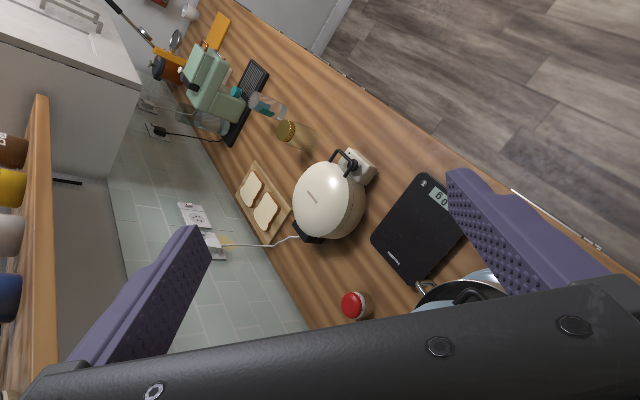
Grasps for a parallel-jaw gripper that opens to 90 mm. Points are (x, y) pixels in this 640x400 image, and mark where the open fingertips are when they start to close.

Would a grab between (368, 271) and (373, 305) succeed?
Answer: No

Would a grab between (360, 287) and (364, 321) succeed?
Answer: Yes

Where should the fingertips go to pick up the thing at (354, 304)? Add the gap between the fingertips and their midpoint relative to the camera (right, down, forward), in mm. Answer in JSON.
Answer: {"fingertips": [[355, 287], [359, 322]], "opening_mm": 82, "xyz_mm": [91, 255, 824]}

